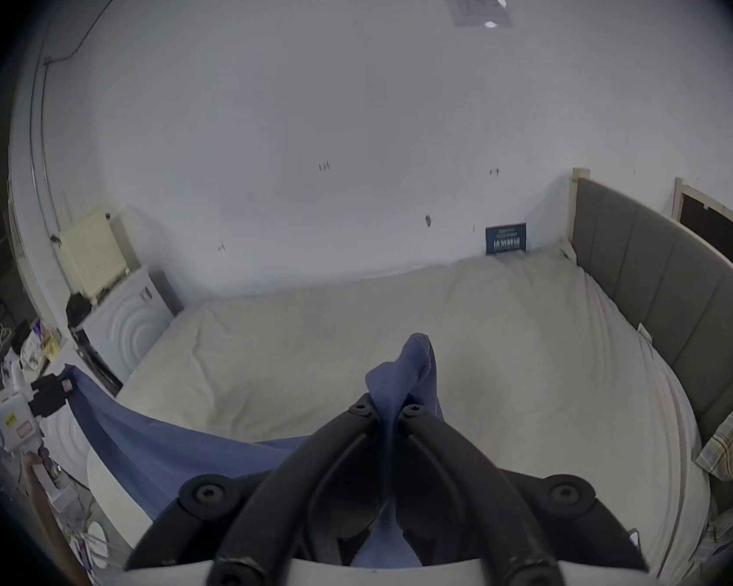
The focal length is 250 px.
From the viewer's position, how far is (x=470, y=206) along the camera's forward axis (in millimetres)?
828

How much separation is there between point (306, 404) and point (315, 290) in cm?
53.8

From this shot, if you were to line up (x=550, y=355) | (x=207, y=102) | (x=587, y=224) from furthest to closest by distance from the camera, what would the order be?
(x=207, y=102) → (x=587, y=224) → (x=550, y=355)

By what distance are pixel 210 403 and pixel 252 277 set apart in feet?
2.28

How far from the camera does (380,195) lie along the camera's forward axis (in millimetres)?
864

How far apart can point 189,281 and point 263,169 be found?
894 millimetres

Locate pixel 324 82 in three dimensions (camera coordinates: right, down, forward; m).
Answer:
(-0.161, -0.719, 0.644)

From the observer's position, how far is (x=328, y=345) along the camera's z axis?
0.71 metres

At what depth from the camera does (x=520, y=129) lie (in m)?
0.63

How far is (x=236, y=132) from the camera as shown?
0.77 metres

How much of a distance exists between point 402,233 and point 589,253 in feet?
2.30

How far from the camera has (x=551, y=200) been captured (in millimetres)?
740

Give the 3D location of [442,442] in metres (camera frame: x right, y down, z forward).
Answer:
(0.024, 0.049, 0.069)

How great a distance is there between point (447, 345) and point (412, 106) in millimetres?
761

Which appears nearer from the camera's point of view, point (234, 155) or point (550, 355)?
point (550, 355)

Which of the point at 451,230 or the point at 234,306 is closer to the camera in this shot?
the point at 451,230

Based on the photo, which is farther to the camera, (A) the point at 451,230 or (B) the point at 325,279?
(B) the point at 325,279

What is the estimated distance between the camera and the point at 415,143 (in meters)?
0.74

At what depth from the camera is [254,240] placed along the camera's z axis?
3.442 ft

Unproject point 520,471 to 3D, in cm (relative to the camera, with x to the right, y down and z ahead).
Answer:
(25.9, 31.7, 30.1)

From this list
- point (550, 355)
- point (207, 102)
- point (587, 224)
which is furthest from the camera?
point (207, 102)

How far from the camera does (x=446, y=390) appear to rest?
0.49m

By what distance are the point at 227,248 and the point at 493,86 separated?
4.307 ft
